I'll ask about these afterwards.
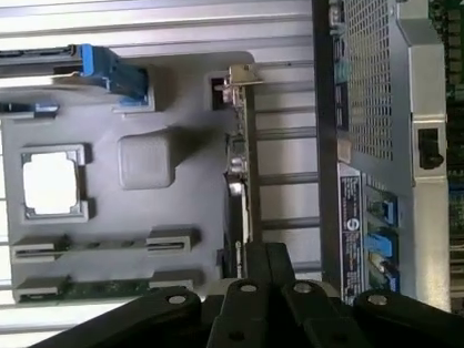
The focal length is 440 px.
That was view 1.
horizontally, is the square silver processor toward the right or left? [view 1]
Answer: Left.
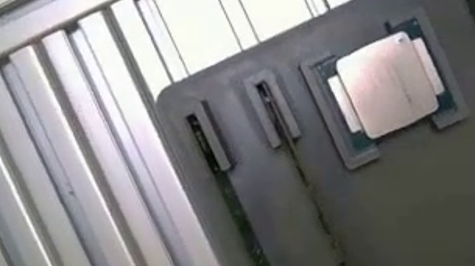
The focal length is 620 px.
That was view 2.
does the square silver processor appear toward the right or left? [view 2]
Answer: Right.
